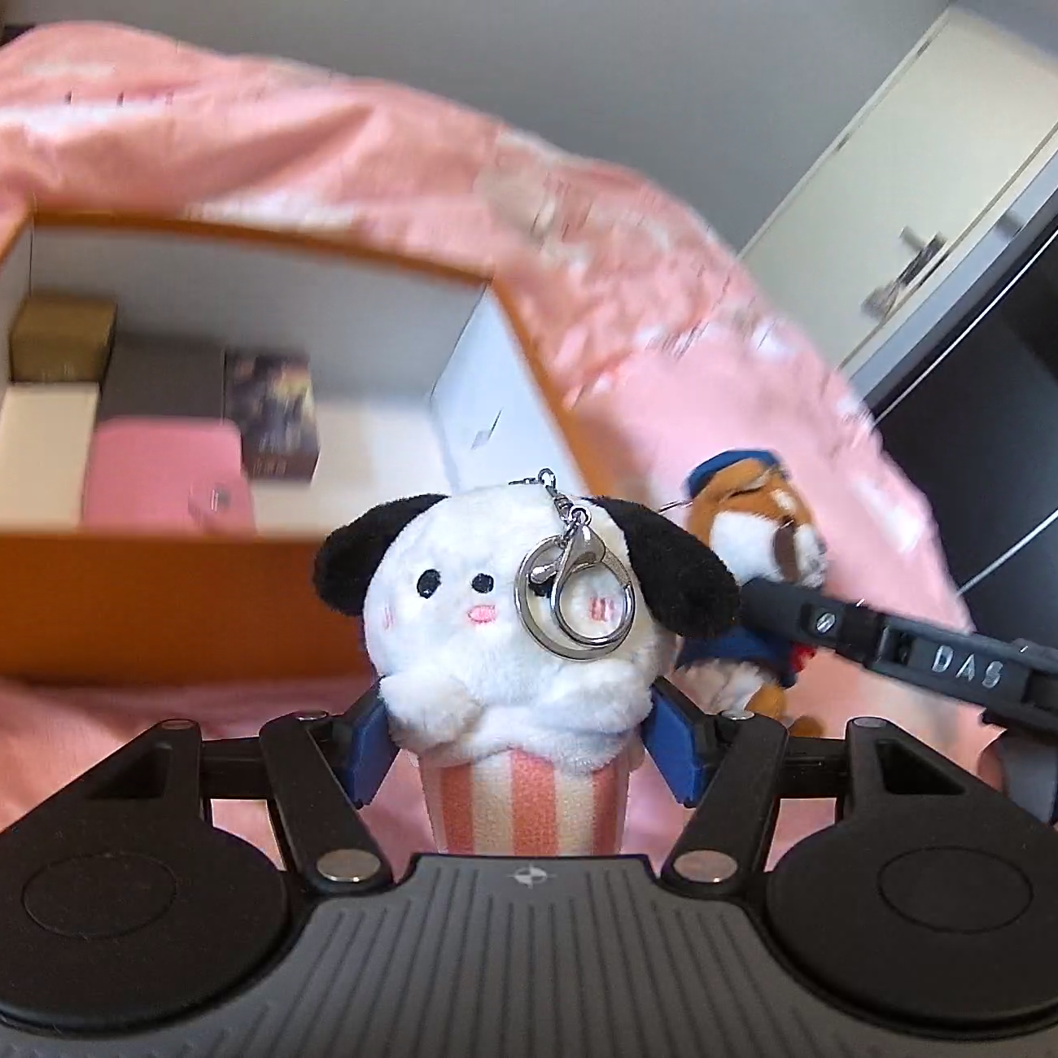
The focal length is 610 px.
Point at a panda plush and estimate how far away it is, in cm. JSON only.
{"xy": [524, 736], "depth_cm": 11.2}
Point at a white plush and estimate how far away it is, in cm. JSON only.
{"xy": [469, 688], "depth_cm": 11.5}
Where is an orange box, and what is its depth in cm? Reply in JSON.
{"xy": [434, 395], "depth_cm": 43.1}
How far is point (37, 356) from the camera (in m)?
0.231
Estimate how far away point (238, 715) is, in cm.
24.8
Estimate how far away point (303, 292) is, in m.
0.323
